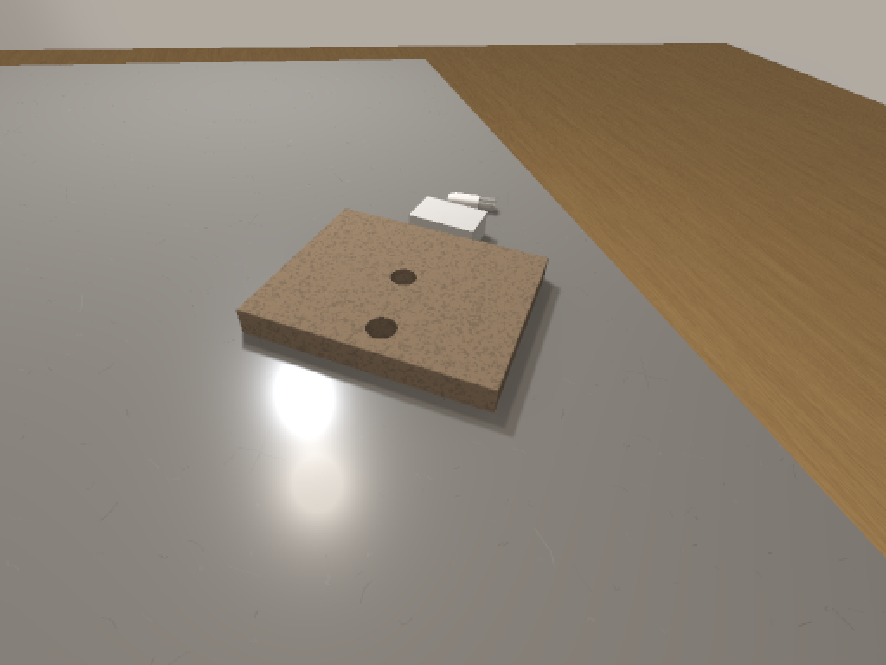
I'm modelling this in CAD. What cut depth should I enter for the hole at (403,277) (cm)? About 1.0 centimeters
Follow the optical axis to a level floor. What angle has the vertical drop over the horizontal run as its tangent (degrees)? About 42°
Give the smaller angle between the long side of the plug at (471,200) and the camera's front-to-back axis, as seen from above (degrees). About 84°
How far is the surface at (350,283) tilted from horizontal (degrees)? About 0°
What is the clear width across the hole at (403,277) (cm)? About 1.9 centimeters
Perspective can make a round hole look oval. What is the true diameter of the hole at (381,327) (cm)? About 2.1 centimeters
